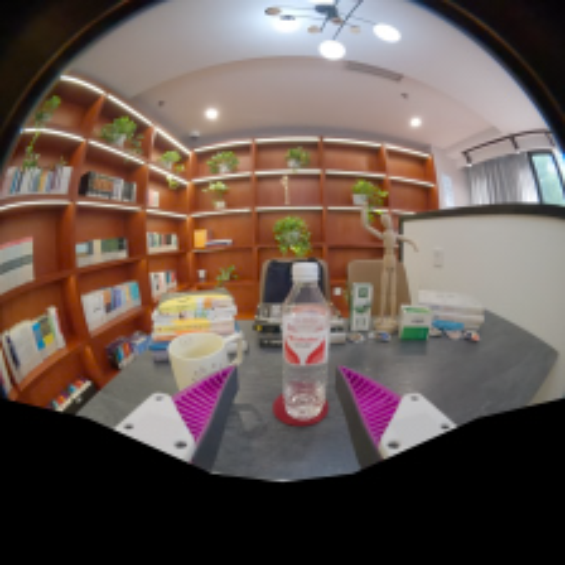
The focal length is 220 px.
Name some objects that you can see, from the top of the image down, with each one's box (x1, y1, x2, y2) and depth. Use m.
green potted plant: [285, 146, 310, 169], 2.246 m
green potted plant: [207, 151, 240, 174], 2.246 m
green potted plant: [202, 182, 230, 209], 2.372 m
wooden mannequin figure: [361, 207, 419, 333], 0.539 m
green potted plant: [272, 217, 310, 257], 2.440 m
book: [194, 230, 209, 247], 2.478 m
black office chair: [252, 257, 330, 346], 1.228 m
clear plastic water bottle: [282, 262, 330, 421], 0.248 m
green potted plant: [217, 265, 240, 288], 2.622 m
green and white box: [351, 282, 373, 330], 0.571 m
green and white box: [399, 305, 434, 341], 0.488 m
white mug: [169, 333, 242, 391], 0.326 m
red round coaster: [272, 393, 328, 426], 0.307 m

